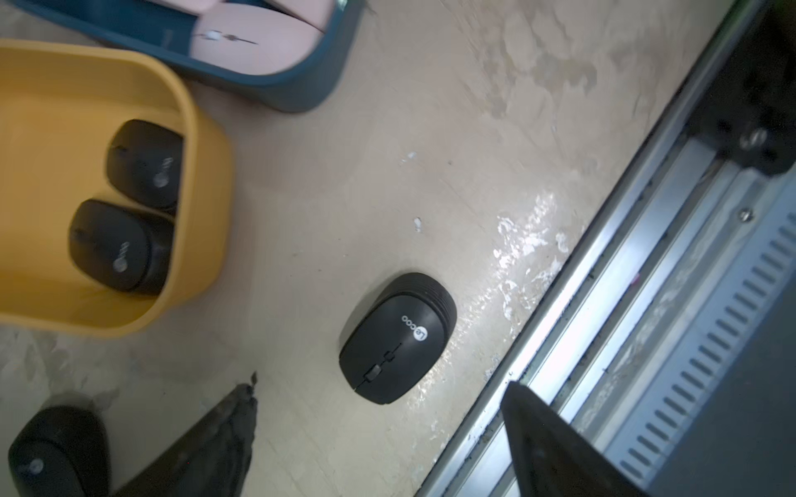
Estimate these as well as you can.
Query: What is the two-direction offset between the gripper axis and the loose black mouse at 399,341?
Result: 1 centimetre to the right; 6 centimetres down
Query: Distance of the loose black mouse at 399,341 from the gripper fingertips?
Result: ~10 centimetres
